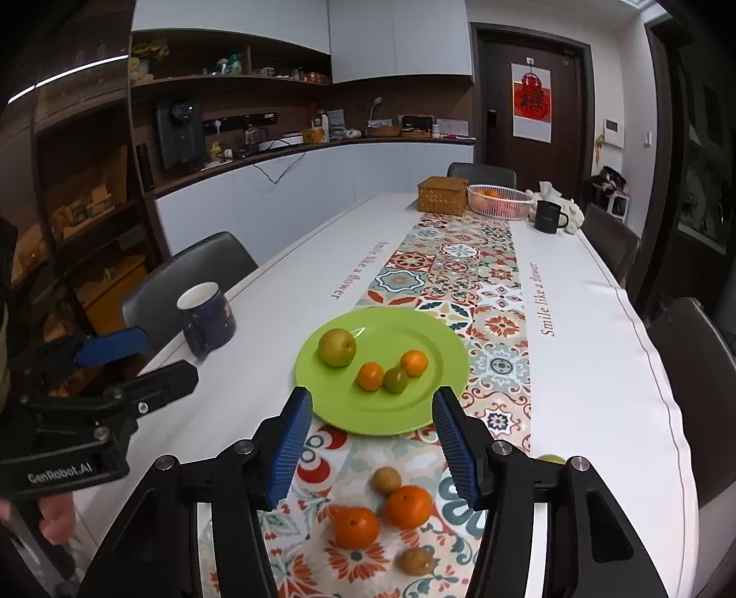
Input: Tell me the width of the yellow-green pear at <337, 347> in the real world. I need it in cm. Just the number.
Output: 5
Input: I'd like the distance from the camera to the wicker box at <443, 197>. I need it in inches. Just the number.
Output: 34
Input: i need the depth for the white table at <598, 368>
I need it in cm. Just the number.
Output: 32
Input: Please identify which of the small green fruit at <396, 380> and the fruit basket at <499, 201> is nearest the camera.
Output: small green fruit
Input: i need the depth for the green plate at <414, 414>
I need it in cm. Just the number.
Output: 29
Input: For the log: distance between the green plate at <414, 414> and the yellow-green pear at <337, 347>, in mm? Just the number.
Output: 122
